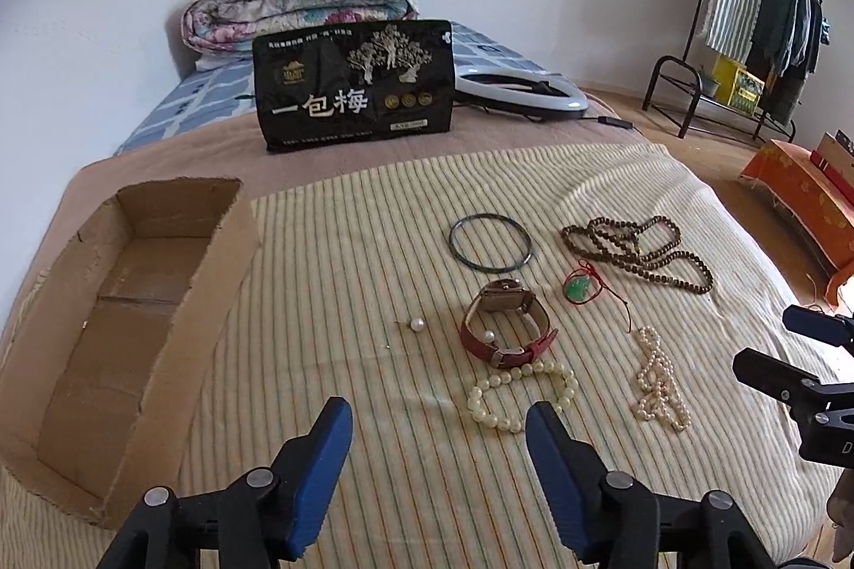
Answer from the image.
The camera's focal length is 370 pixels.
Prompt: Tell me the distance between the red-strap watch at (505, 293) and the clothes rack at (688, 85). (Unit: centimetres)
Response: 206.5 cm.

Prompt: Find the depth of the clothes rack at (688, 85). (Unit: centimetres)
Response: 132.5 cm.

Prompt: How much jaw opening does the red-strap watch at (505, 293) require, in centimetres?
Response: 5.7 cm.

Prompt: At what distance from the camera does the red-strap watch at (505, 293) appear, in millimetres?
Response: 243 mm.

